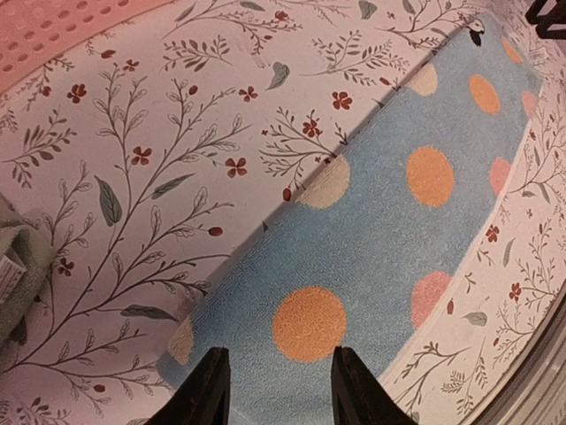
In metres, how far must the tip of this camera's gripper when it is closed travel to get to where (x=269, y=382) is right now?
0.09

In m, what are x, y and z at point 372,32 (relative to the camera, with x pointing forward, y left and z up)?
(0.232, -0.083, 0.159)

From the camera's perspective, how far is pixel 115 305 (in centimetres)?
15.6

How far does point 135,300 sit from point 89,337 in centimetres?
4.2

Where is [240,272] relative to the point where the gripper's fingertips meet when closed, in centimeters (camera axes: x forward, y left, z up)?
(7.7, 2.3, 1.5)

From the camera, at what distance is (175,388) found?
15.1 centimetres

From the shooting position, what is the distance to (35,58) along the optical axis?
161mm

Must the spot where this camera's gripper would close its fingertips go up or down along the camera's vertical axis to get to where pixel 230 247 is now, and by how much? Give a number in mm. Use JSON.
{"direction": "up", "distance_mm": 29}

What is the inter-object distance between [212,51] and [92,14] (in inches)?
4.00

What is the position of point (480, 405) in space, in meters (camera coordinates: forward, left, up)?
(0.182, -0.173, -0.170)

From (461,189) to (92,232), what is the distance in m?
0.26

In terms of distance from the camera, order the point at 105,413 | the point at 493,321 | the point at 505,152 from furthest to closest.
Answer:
the point at 505,152
the point at 493,321
the point at 105,413

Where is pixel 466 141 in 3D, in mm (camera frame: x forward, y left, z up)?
(216, -157, 56)

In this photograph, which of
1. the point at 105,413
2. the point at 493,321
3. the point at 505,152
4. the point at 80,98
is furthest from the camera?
the point at 505,152

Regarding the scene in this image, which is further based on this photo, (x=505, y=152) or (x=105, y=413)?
(x=505, y=152)

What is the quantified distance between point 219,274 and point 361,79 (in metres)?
0.18

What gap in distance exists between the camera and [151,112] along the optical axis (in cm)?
18.3

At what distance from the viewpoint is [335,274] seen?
0.18m

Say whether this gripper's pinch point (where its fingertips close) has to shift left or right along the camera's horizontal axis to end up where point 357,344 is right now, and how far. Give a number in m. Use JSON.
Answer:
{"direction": "right", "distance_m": 0.048}

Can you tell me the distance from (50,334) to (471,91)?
1.284ft

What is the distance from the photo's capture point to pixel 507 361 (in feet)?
0.64

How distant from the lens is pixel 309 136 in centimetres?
19.8

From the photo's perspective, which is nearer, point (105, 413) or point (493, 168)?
point (105, 413)

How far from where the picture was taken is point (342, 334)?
0.560 feet

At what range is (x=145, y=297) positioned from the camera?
161mm

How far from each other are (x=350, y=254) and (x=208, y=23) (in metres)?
0.20
